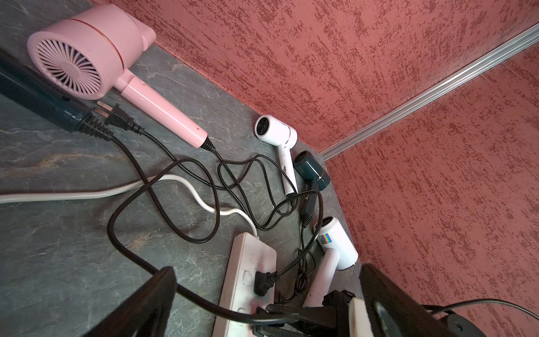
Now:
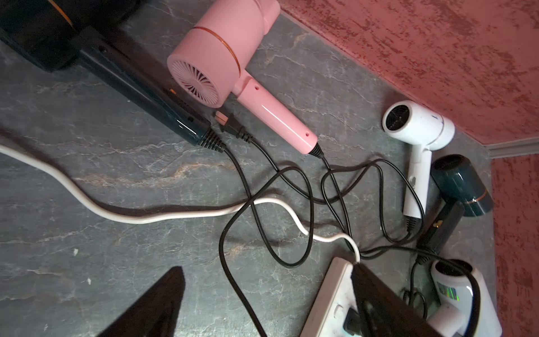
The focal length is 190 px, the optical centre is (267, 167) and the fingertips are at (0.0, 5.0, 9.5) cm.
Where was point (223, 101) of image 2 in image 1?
[105, 91]
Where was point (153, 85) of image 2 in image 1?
[11, 61]
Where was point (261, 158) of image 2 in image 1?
[156, 151]
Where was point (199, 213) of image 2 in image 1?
[84, 194]
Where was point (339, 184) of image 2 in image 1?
[234, 174]
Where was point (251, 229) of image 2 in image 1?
[154, 217]
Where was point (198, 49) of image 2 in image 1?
[77, 34]
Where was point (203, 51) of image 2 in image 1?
[84, 36]
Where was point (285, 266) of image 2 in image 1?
[197, 245]
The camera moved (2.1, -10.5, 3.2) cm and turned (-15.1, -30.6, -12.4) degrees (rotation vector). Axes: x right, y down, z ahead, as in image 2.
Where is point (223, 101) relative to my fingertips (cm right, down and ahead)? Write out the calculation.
Match in image 1: (105, 91)
Lens distortion: small
Without the rotation = (105, 91) rotated by (15.1, 30.6, 12.4) degrees = (244, 30)
Disparity in y = 30 - 101 = -71 px
Pixels from centre = 30 - 167 = -137 px
Depth = (focal length * move down - pixels from centre * move ahead) / disparity = (190 * (-10.5) - (-137) * 3.2) / (-71) = (-1995 - (-438.4)) / (-71) = -1556.6 / (-71) = 21.9 cm
Right of the camera ~ -5.2 cm
Down from the camera ~ -7.2 cm
Offset = (right, down, depth) - fingertips = (-5.2, -7.2, 21.9) - (0.0, 5.0, 9.5) = (-5.2, -12.2, 12.4) cm
Between the fingers? no
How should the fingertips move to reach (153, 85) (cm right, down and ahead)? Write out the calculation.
Match in image 1: (11, 61)
Lens distortion: small
Without the rotation = (11, 61) rotated by (15.1, 30.6, 12.4) degrees = (189, 8)
Disparity in y = 8 - 85 = -77 px
Pixels from centre = 8 - 167 = -159 px
Depth = (focal length * move down - pixels from centre * move ahead) / disparity = (190 * (-10.5) - (-159) * 3.2) / (-77) = (-1995 - (-508.8)) / (-77) = -1486.2 / (-77) = 19.3 cm
Right of the camera ~ -11.6 cm
Down from the camera ~ -7.8 cm
Offset = (right, down, depth) - fingertips = (-11.6, -7.8, 19.3) - (0.0, 5.0, 9.5) = (-11.6, -12.8, 9.8) cm
Between the fingers? no
